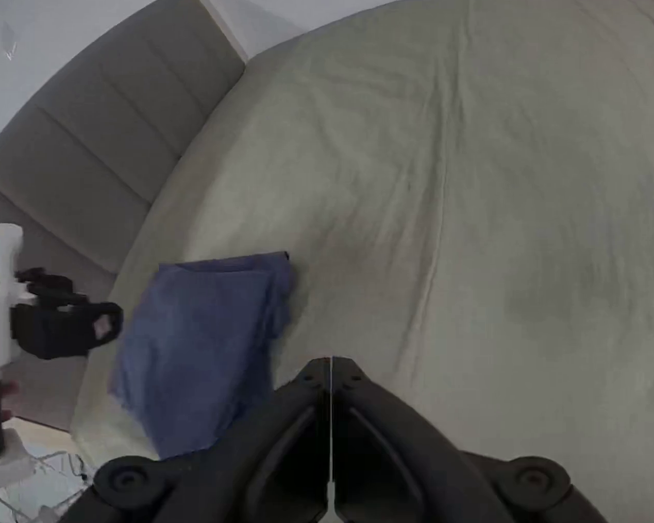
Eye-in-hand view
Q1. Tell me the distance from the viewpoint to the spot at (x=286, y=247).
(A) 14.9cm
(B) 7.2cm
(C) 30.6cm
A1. C

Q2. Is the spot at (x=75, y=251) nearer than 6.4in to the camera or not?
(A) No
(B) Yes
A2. A

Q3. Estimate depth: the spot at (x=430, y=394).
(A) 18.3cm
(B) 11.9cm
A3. A

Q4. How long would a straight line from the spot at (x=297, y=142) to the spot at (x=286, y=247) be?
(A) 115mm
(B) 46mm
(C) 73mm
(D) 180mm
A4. D

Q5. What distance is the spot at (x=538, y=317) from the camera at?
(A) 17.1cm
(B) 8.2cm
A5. A

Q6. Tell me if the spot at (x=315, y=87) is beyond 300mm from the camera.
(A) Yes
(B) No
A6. A

